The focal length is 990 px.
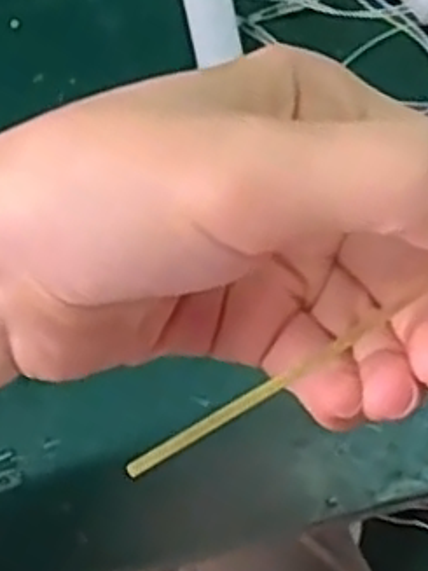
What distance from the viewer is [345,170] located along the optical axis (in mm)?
159

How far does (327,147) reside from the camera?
0.160 m

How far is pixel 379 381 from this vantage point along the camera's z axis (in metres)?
0.167

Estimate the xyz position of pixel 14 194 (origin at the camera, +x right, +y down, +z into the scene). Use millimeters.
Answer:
(-35, -16, 172)

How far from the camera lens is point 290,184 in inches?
6.26

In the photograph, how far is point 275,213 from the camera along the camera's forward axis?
160mm

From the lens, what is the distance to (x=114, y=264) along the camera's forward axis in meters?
0.169

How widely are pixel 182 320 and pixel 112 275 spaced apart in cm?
4.2

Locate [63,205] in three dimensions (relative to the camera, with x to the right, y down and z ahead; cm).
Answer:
(-2.6, -1.4, 16.8)

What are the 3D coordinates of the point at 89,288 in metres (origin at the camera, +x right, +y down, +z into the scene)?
(-0.022, 0.001, 0.174)

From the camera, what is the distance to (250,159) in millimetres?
159

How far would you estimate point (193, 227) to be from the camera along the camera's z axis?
162 mm

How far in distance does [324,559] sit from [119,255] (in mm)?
410

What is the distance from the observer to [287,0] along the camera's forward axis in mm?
395
